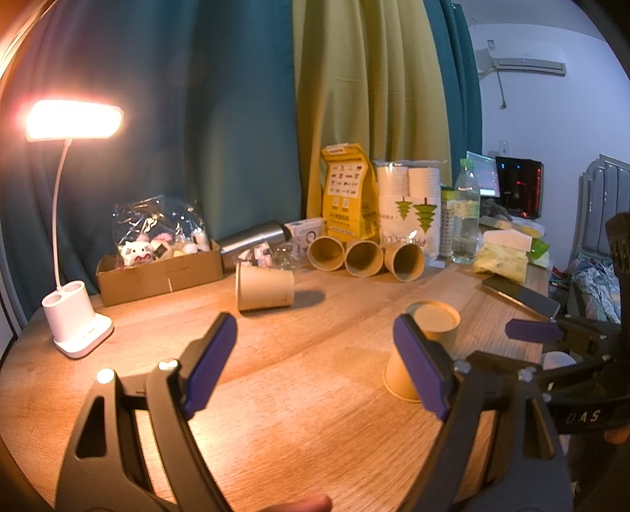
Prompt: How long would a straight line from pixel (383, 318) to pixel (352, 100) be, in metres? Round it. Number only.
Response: 0.62

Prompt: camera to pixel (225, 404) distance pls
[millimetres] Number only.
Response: 182

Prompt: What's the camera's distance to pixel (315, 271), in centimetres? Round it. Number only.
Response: 49

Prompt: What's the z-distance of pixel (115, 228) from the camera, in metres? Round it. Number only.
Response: 0.36

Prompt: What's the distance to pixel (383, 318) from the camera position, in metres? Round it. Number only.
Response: 0.32

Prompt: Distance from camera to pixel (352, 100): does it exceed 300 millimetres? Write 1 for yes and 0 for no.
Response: 1

